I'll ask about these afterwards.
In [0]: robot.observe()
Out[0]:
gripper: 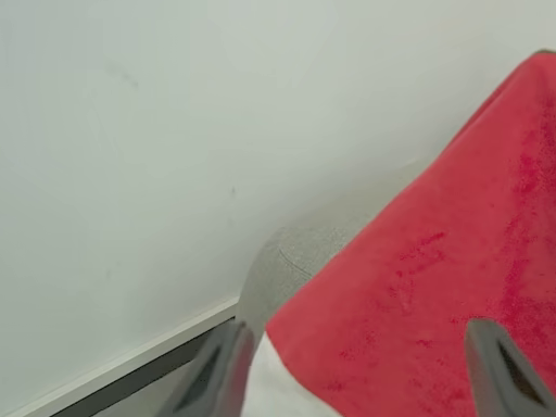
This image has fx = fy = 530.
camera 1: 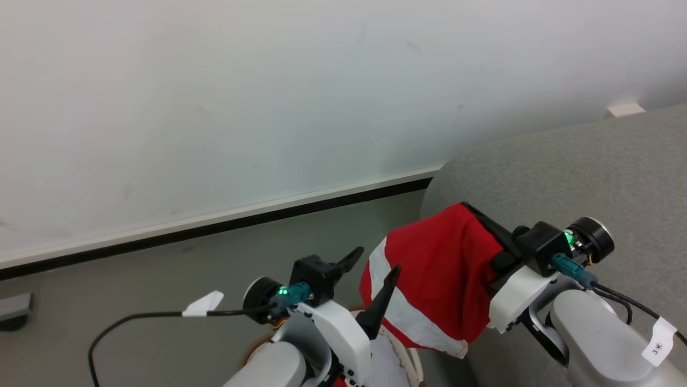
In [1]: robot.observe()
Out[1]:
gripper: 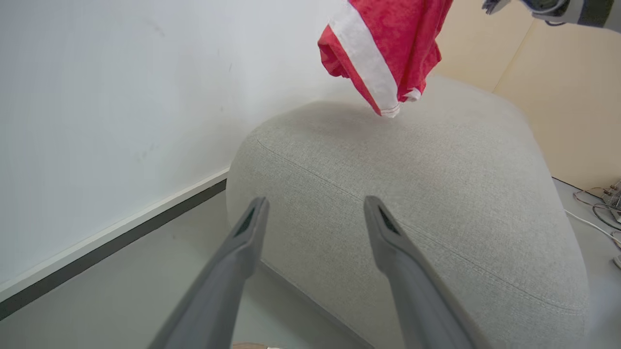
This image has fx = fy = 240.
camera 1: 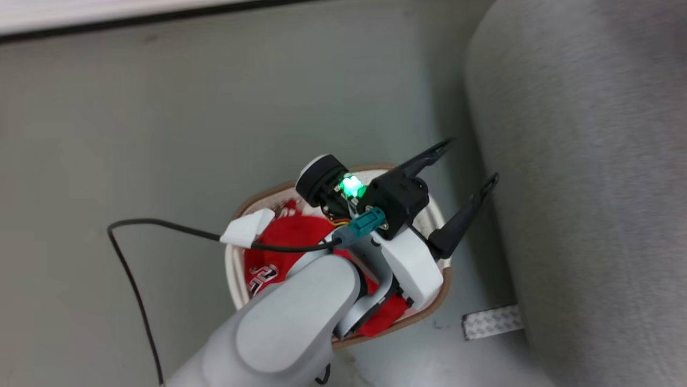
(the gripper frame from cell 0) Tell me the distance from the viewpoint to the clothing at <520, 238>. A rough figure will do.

That's 15cm.

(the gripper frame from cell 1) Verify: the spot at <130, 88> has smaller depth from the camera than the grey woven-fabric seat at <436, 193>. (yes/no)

no

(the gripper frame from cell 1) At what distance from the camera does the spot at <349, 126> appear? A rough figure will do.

Estimated at 42cm.

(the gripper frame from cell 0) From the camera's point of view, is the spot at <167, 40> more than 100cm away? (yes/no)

no

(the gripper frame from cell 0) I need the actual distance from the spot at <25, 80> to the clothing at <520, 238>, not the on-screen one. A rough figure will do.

My estimate is 54cm.

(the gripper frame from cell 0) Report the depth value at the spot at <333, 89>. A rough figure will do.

It's roughly 87cm from the lens.

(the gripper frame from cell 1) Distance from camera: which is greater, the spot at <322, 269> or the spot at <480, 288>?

The spot at <322, 269>, by depth.

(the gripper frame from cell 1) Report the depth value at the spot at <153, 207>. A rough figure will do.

56cm.

